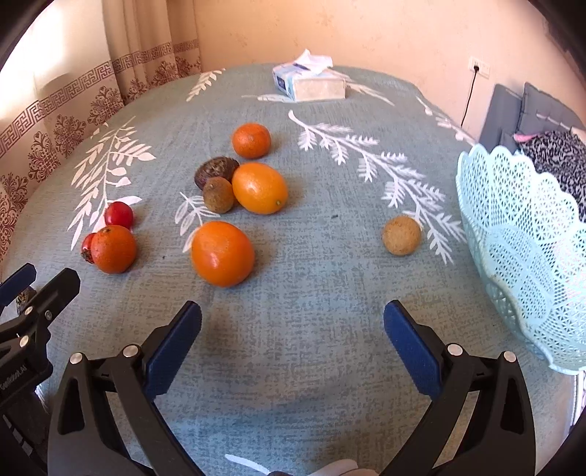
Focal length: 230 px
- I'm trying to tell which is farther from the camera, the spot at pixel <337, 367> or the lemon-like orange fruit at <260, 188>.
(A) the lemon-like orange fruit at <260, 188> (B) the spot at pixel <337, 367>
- A
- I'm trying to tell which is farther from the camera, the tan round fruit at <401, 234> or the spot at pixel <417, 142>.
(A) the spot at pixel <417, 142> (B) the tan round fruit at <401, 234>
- A
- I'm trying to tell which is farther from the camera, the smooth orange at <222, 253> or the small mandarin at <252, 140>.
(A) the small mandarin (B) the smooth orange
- A
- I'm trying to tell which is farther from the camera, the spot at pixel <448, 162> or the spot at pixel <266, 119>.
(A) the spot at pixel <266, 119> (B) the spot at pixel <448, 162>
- A
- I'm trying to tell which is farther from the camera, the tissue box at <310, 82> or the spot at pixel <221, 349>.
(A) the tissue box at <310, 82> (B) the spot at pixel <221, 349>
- A
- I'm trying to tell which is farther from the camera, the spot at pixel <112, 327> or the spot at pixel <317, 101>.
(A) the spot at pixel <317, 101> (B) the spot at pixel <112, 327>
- A
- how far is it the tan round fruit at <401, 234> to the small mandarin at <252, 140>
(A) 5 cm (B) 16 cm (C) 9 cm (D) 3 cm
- B
